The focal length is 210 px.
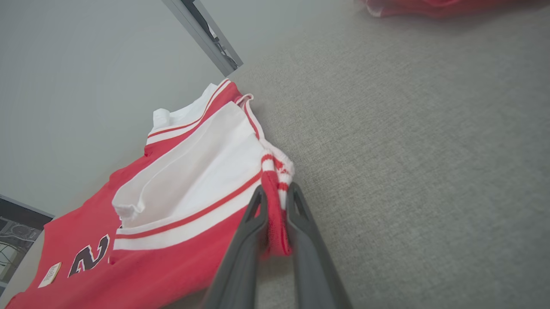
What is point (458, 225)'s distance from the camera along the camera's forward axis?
9.0 centimetres

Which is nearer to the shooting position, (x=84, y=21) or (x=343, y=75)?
(x=343, y=75)

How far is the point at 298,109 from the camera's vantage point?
18.3 centimetres

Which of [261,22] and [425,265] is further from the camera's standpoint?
[261,22]

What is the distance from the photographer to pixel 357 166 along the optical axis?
0.418 feet

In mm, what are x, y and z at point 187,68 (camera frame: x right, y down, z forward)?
(-253, -297, 606)

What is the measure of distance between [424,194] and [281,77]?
0.183 m

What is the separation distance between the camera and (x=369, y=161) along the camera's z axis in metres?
0.125

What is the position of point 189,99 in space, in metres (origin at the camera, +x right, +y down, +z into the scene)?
(-0.268, -0.226, 0.658)

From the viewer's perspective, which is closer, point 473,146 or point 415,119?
point 473,146

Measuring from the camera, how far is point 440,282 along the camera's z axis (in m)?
0.084

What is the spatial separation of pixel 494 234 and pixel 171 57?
71.3cm

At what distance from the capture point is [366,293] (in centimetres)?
9.5

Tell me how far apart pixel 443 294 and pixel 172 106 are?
73.9 cm

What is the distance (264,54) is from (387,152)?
9.92 inches

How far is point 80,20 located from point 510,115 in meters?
0.782

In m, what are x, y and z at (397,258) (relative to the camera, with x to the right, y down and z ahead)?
(0.056, 0.039, 0.095)

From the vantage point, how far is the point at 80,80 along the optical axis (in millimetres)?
562

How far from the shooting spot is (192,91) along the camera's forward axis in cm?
64.8

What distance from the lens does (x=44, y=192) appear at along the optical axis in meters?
0.740

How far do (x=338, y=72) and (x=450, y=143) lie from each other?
0.363ft

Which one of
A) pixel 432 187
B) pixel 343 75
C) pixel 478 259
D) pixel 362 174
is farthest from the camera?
pixel 343 75

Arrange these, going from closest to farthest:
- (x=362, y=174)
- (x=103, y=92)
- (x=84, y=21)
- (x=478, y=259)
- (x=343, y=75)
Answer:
(x=478, y=259)
(x=362, y=174)
(x=343, y=75)
(x=84, y=21)
(x=103, y=92)
